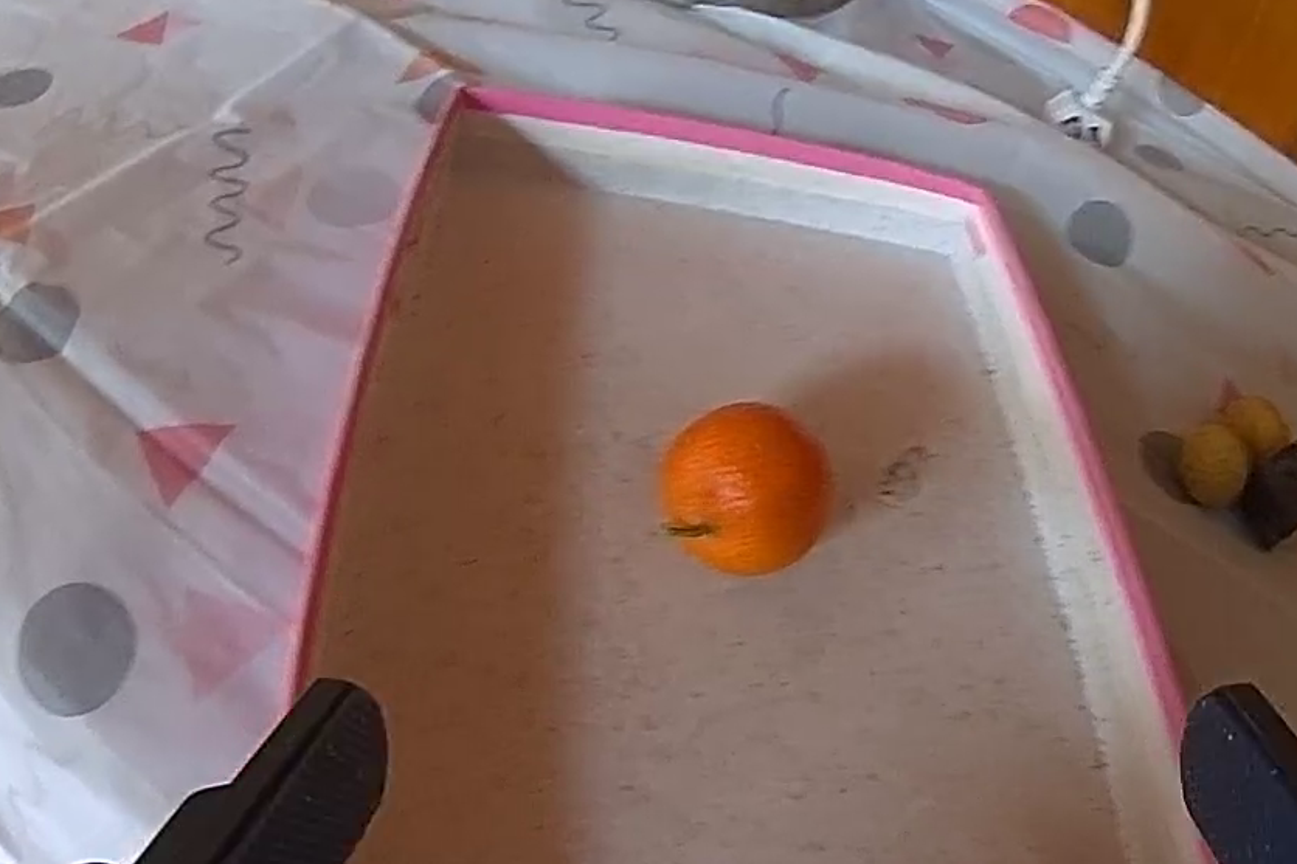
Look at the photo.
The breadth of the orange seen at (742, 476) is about 3.7 centimetres.
